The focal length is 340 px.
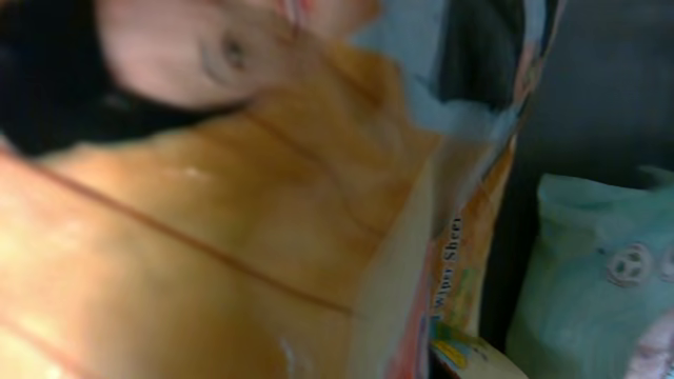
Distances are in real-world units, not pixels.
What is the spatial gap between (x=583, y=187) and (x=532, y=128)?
23 millimetres

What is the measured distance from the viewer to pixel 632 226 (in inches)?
3.88

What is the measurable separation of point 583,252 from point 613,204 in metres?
0.02

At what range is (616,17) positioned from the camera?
9.9 cm

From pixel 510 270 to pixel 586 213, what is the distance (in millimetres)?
33

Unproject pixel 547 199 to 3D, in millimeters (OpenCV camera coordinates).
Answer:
(64, 3, 105)

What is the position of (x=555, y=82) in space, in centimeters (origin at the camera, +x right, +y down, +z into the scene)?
(6.6, -3.3, 10.4)

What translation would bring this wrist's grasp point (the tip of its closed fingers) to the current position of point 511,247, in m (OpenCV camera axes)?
(0.061, -0.013, 0.024)

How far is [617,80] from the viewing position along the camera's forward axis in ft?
0.35

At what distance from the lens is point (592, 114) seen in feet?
0.35

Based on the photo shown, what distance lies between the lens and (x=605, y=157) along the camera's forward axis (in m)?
0.11

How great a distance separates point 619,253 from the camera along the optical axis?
100 millimetres

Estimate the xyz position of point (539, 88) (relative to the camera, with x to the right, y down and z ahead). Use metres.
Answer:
(0.061, -0.031, 0.104)

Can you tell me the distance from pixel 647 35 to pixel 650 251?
0.212 ft

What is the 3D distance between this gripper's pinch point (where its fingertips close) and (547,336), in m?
0.07

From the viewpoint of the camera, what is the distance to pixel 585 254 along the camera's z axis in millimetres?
103

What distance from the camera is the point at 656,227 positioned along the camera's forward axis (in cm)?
9.8

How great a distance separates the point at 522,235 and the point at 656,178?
0.140 ft

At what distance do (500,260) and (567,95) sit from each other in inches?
2.29

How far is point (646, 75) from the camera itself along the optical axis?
107 millimetres
